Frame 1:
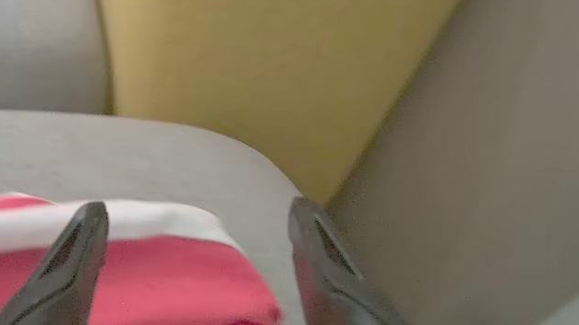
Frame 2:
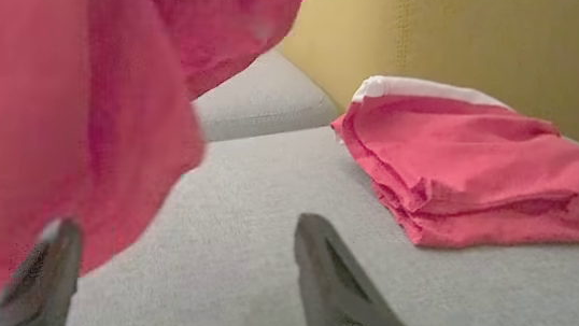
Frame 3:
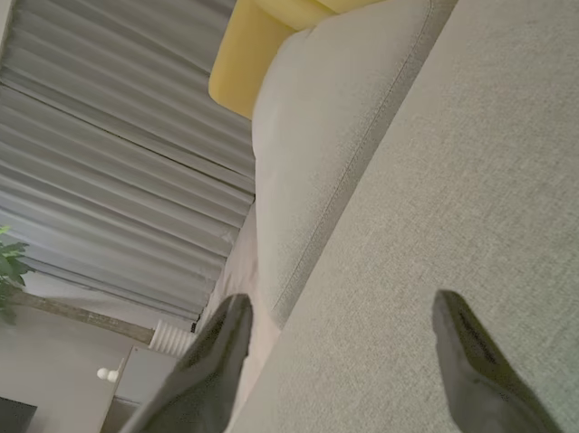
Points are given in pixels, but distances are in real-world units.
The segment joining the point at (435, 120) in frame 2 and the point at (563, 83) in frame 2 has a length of 42.1 cm.
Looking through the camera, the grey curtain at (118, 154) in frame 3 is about 375.0 cm away.
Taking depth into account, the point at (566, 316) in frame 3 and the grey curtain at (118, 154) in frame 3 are 391.1 cm apart.
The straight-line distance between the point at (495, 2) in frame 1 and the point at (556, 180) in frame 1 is 18.7 cm.
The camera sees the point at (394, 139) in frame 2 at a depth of 40.9 cm.
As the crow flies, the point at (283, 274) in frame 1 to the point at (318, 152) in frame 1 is 28.0 cm.
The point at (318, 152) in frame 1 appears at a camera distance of 53.8 cm.
